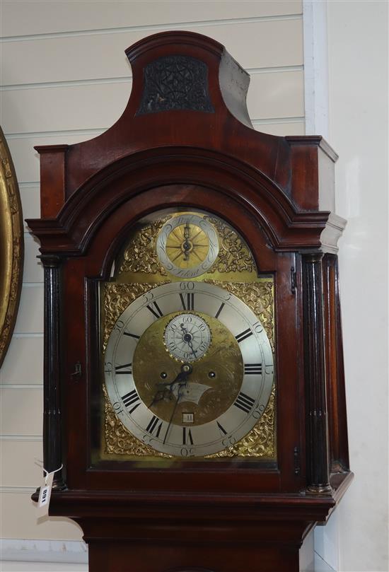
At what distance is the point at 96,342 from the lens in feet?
4.41

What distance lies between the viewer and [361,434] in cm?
156

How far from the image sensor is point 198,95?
1.30 meters

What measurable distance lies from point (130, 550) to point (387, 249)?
0.80m

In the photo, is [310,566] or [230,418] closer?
[230,418]

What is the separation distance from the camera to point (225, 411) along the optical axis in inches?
51.1

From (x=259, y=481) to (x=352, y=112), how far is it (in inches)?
31.7

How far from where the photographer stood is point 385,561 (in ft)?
5.08

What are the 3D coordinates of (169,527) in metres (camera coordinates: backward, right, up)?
(-1.34, -0.05, -0.44)

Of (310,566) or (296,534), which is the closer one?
(296,534)

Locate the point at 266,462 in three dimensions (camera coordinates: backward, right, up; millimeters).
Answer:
(-1283, 126, -308)

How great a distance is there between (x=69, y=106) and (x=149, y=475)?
88cm

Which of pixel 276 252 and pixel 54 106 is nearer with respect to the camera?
pixel 276 252

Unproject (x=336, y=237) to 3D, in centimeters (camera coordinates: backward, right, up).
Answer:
(-148, 29, 10)

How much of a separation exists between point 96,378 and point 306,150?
551 mm

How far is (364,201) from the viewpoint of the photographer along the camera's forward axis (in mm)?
1574

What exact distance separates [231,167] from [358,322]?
1.65 feet

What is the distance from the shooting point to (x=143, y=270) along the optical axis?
1338 mm

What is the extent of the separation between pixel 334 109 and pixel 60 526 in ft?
3.65

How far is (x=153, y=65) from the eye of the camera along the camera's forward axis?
1.32 meters

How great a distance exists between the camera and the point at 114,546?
4.52 feet
